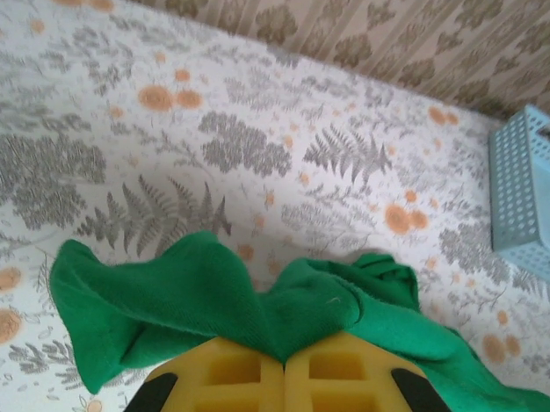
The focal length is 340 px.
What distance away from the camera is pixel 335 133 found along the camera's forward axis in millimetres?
518

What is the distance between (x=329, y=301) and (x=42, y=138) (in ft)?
1.257

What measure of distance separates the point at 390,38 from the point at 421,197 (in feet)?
0.875

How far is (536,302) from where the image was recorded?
53.6cm

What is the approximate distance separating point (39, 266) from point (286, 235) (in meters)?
0.253

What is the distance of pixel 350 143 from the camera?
521mm

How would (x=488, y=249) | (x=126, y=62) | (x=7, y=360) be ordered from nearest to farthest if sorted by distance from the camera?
(x=7, y=360) < (x=126, y=62) < (x=488, y=249)

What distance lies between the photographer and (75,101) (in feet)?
1.263

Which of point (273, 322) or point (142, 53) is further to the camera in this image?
point (142, 53)

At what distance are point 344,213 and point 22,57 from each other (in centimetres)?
42.5

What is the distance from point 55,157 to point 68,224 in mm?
76

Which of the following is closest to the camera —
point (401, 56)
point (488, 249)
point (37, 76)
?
point (37, 76)

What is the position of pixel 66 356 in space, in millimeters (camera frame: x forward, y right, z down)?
(291, -179, 129)

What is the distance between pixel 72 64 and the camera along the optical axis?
1.318ft

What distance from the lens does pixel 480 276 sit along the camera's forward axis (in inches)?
20.18

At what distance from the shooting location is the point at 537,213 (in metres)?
0.491

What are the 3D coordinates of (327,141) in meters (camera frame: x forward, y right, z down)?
(0.504, 0.077, -0.094)

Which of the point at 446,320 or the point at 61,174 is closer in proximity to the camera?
the point at 61,174

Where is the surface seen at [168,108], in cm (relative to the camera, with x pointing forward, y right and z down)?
(42.7, -13.3, -12.2)

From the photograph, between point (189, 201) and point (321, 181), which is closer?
point (189, 201)

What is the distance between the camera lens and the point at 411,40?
56.5cm

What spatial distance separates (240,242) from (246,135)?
149mm

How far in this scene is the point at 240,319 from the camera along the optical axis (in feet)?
0.266
